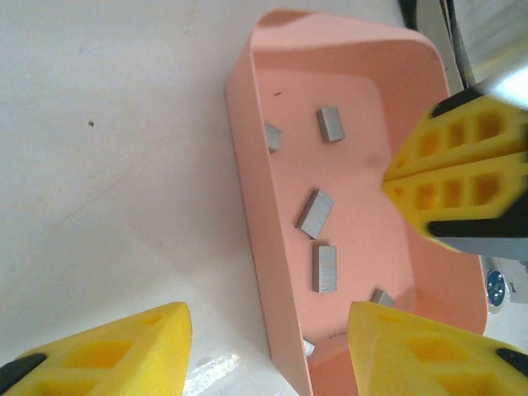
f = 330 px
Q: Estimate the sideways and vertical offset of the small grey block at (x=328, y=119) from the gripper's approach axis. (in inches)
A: 1.4 inches right; 1.2 inches up.
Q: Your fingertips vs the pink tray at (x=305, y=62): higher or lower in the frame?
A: Lower.
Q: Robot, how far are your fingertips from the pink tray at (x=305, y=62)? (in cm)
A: 14.3 centimeters.
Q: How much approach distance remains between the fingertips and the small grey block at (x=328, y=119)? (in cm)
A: 12.3 centimeters.
